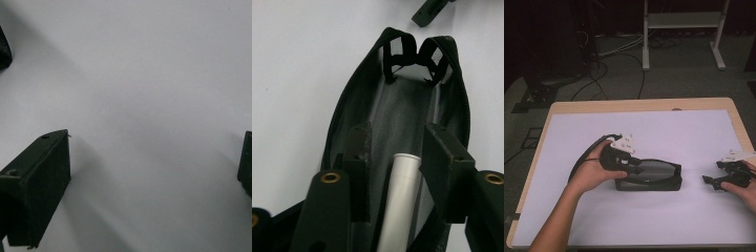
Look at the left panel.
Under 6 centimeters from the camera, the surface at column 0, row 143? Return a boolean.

false

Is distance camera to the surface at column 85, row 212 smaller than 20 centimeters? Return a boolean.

true

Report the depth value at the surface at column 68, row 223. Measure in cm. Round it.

9 centimeters

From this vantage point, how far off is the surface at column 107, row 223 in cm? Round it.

10 centimeters

